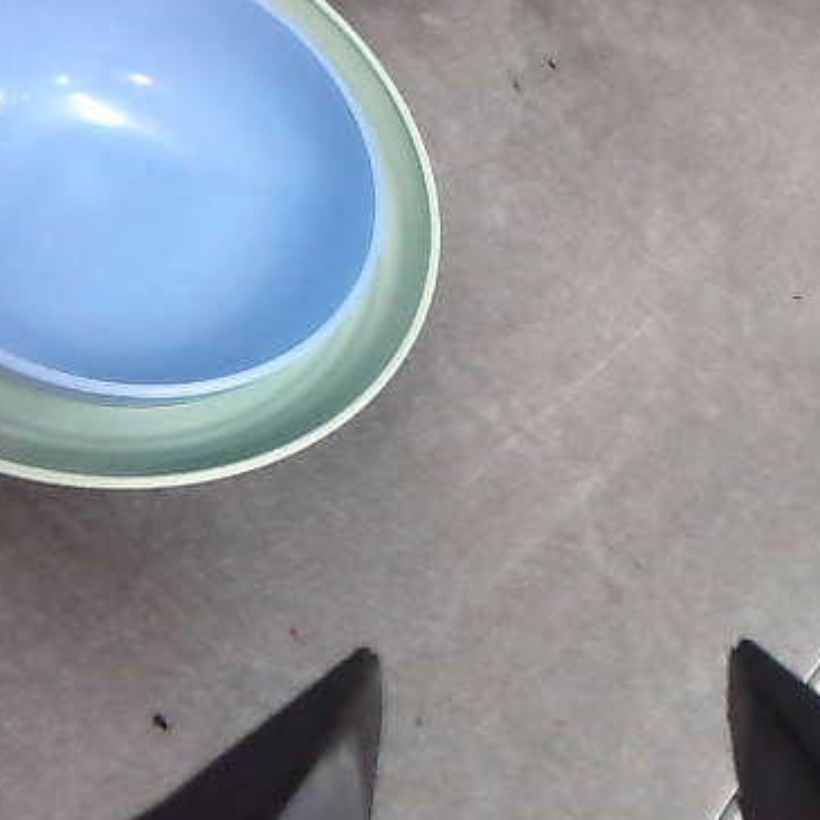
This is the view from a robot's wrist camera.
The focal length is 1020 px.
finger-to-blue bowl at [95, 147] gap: 26.1 cm
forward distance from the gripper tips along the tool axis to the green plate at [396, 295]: 20.6 cm
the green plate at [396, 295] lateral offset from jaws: Left 5.1 cm
